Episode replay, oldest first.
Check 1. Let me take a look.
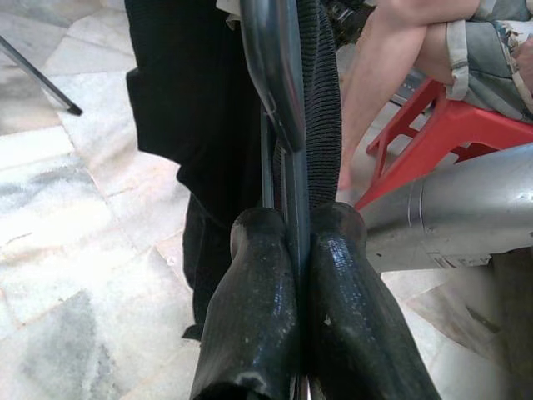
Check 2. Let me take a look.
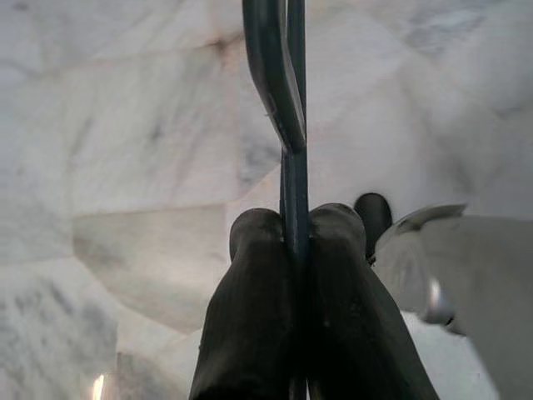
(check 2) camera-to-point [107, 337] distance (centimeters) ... 70.2
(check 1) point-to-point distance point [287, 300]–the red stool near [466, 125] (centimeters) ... 74.5
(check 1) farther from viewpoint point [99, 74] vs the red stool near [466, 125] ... point [99, 74]
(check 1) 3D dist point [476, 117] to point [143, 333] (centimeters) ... 81.7
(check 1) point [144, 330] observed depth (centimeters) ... 73.5
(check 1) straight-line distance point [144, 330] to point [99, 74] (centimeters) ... 86.5
